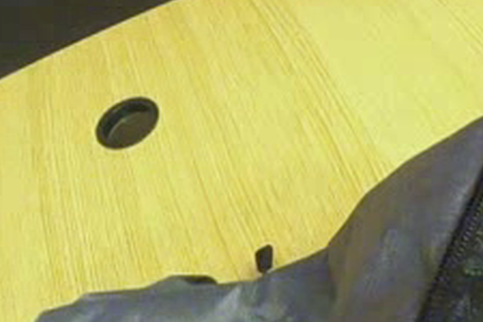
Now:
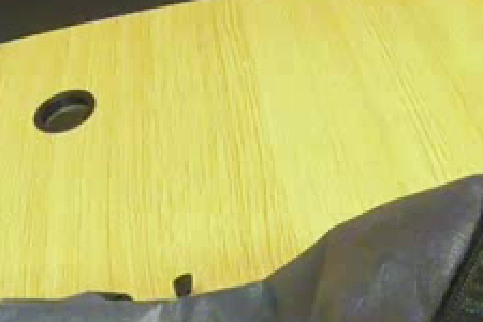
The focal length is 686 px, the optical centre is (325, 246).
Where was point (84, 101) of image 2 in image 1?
[144, 108]
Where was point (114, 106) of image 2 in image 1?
[178, 106]
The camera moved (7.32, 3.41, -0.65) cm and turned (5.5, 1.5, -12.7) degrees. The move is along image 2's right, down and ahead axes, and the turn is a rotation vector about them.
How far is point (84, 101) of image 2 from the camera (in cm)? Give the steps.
Match in image 1: (144, 108)
Lens distortion: too large to triangulate
Estimated depth ≈ 56.7 cm
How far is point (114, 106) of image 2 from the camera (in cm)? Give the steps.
Match in image 1: (178, 106)
Lens distortion: too large to triangulate
Estimated depth ≈ 56.1 cm
